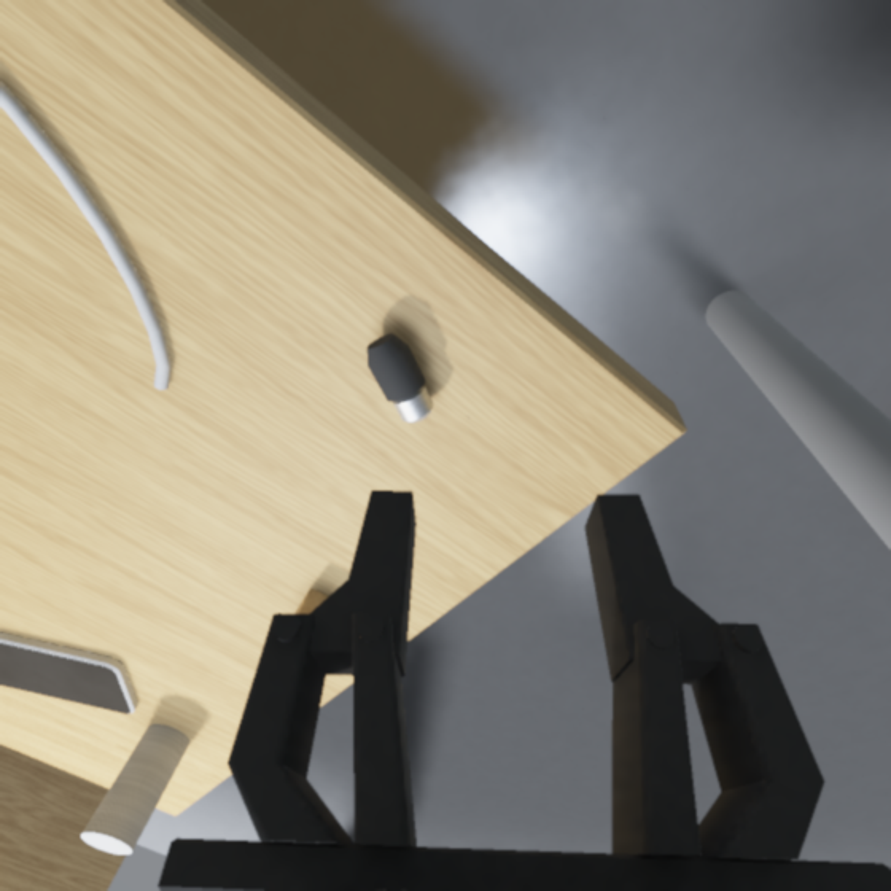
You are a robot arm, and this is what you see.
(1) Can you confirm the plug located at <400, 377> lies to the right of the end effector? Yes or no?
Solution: No.
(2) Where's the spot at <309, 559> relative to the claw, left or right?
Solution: left
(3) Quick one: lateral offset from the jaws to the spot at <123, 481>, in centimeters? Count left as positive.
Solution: 20.1
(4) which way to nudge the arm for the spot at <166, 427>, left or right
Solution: left
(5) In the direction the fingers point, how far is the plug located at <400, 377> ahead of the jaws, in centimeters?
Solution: 8.9
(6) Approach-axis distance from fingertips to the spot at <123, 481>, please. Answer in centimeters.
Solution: 10.0
